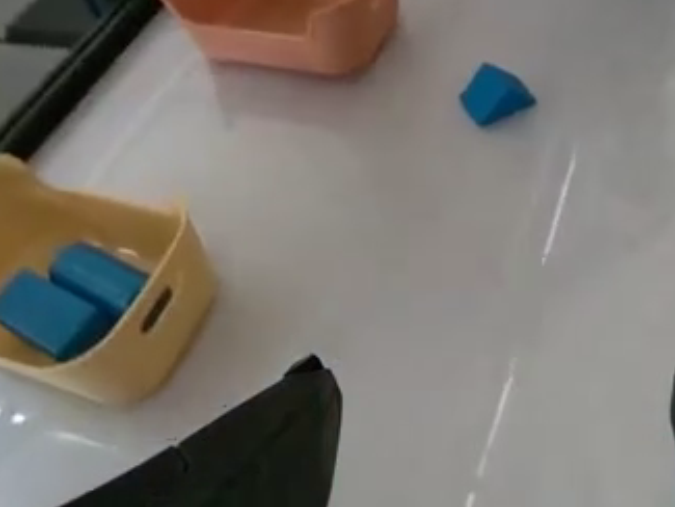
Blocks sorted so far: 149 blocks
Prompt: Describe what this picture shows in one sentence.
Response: A yellow bin with two blue blocks in it sits on a shiny pale surface, with an orange bin and another blue block further away and dark gripper parts at the edges.

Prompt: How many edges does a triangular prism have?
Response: Nine edges

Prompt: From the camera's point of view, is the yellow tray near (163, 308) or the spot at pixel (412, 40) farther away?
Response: the spot at pixel (412, 40)

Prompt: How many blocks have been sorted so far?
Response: So far, 149 blocks have been sorted.

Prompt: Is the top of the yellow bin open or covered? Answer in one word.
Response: Open

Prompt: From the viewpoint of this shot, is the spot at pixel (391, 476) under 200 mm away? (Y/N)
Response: N

